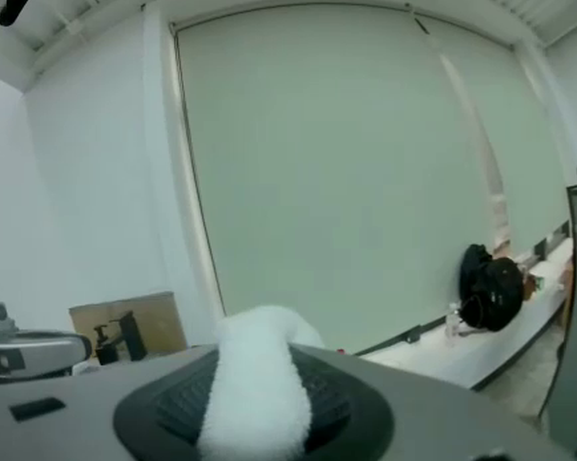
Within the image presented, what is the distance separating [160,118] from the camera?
2.020 feet

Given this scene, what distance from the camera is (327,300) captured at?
0.840 metres

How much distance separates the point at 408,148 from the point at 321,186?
530 mm

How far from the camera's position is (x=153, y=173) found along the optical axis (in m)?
0.602

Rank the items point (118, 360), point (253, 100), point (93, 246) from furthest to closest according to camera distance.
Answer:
point (253, 100)
point (93, 246)
point (118, 360)

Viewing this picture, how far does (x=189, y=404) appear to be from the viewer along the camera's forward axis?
5.8 cm

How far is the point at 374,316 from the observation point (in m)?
0.876

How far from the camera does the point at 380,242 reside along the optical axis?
0.895 m

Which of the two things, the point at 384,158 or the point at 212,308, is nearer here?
the point at 212,308

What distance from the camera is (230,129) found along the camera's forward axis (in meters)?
0.826

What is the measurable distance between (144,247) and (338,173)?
848 mm

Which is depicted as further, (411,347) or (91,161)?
(411,347)

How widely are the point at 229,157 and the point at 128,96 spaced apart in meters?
0.564

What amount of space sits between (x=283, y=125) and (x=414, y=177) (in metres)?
0.674

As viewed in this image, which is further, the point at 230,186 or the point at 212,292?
the point at 230,186

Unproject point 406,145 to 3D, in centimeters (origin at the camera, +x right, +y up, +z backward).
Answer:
(60.0, 42.8, -93.3)

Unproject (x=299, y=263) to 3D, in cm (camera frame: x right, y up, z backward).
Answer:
(4.9, -13.8, -83.1)

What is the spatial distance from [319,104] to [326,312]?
0.955 m

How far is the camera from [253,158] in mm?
829

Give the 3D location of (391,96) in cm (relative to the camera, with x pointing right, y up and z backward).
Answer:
(56.6, 71.2, -93.7)

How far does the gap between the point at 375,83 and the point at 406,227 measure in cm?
76.9

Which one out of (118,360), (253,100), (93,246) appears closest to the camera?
(118,360)

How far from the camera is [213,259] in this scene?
2.518 ft
